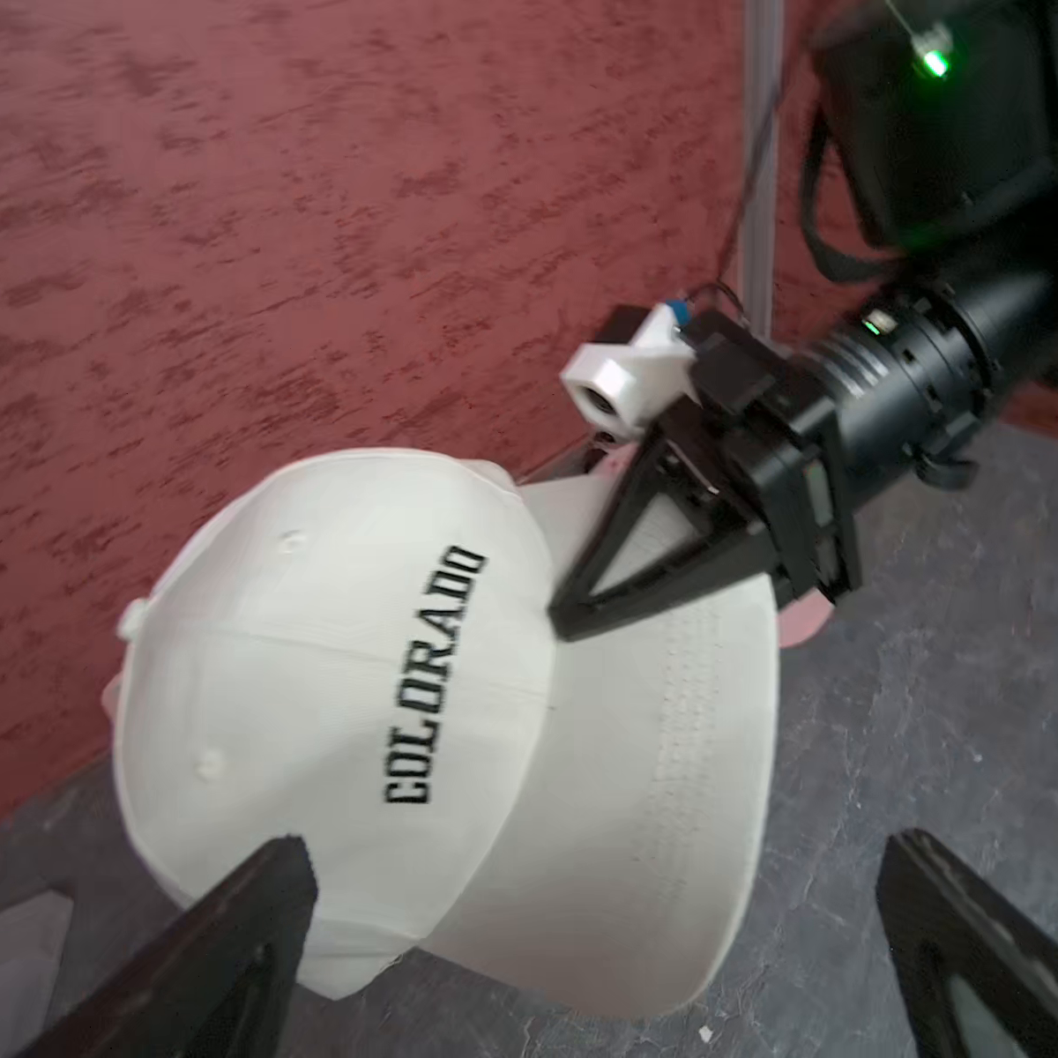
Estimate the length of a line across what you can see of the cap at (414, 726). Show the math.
Real size ≈ 19.8 cm
Edge pixels: (114, 707), (771, 750)
Size in the image = √((771 − 114)² + (750 − 707)²) = 658 px
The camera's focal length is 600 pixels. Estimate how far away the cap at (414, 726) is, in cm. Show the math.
Depth = focal length × real size / size in the image = 600 × 19.8 / 658 = 18.1 cm
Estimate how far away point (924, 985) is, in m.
0.085
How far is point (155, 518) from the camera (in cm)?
52.3
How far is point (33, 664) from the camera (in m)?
0.510
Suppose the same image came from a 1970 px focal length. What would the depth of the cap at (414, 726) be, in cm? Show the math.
Depth = focal length × real size / size in the image = 1970 × 19.8 / 658 = 59.3 cm
